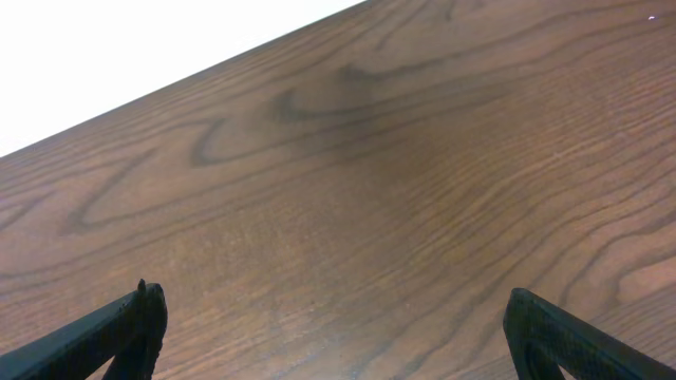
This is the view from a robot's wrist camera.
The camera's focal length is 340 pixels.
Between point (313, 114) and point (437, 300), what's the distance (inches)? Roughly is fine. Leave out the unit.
8
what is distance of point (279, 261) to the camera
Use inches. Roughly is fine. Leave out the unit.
12
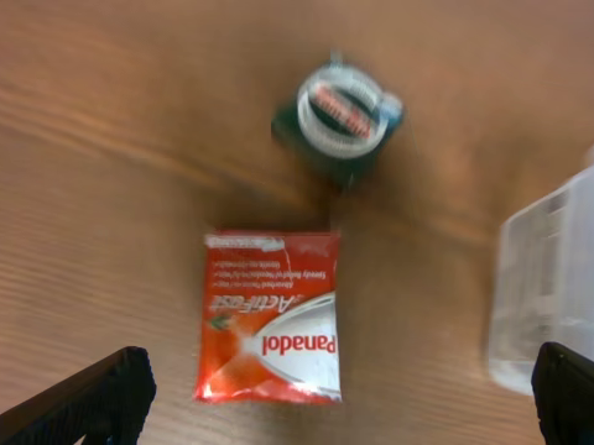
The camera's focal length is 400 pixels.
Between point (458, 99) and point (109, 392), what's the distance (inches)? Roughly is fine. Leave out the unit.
11
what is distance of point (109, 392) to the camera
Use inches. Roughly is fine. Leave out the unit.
3
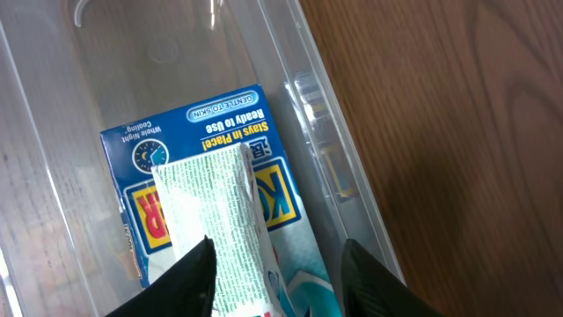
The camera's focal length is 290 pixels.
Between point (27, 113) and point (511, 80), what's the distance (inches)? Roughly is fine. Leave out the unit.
15
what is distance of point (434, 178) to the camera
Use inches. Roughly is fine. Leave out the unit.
9
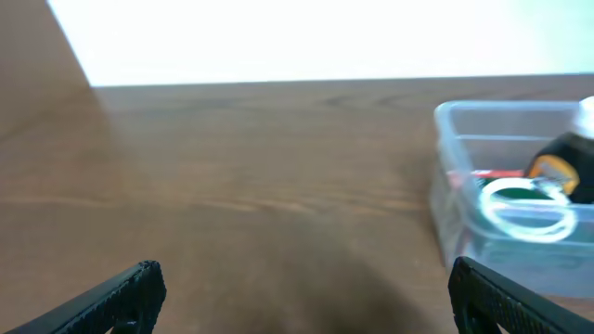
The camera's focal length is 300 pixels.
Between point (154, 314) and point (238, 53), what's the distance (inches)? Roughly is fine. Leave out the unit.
22
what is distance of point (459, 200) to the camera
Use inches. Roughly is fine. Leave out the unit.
8
